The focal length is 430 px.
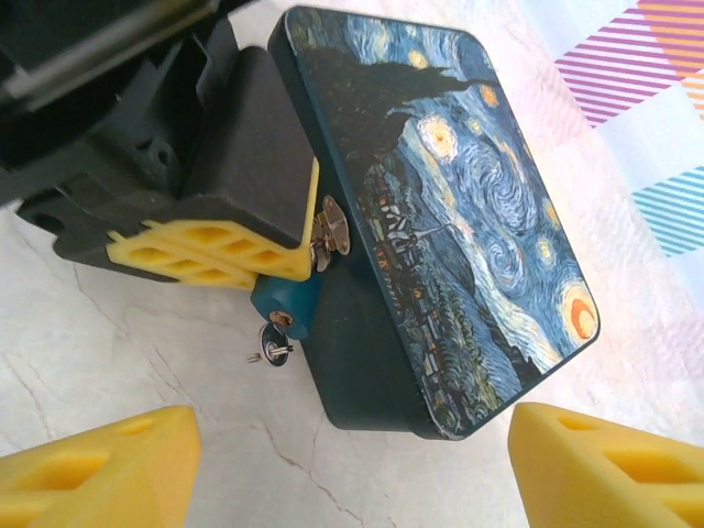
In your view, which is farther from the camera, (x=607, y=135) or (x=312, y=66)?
(x=607, y=135)

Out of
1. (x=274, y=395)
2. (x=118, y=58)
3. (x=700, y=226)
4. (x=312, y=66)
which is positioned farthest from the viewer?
(x=700, y=226)

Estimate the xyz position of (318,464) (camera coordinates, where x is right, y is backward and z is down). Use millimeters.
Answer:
(-13, -195, 90)

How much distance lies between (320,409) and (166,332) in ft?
0.257

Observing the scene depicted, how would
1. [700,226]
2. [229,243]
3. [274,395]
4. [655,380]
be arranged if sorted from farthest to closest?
[700,226], [655,380], [274,395], [229,243]

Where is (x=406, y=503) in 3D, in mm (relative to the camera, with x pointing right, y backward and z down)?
(30, -214, 118)

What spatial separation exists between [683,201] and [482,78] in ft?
1.270

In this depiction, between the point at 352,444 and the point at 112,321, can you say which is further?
the point at 352,444

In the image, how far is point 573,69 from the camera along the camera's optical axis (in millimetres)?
472

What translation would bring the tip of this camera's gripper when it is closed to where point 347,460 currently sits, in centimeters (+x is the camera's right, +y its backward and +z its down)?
(-0.1, -11.0, 5.7)

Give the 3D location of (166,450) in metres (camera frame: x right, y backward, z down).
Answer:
(-0.033, -0.079, 0.034)

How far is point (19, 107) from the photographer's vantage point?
0.070 m

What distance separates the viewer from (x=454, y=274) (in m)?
0.168

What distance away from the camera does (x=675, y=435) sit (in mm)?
379

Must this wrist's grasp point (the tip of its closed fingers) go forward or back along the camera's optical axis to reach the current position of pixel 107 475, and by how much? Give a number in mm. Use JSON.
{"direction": "back", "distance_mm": 29}

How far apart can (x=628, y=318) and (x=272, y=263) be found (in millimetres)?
392

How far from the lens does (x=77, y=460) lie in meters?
0.071

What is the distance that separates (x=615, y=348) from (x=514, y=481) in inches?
6.99

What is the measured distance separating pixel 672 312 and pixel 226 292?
47.1 cm

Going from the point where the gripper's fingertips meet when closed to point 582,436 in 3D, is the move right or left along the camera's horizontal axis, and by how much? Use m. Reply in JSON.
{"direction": "right", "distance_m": 0.039}

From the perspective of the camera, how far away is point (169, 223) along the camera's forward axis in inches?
3.64

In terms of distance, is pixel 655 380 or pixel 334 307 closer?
pixel 334 307

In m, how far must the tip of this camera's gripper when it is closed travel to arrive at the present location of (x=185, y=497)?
0.037

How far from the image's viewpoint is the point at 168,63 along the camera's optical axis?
0.269 ft

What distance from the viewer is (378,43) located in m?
0.184

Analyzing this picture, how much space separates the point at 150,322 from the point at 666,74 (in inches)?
20.34

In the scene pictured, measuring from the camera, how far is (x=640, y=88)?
0.444 meters
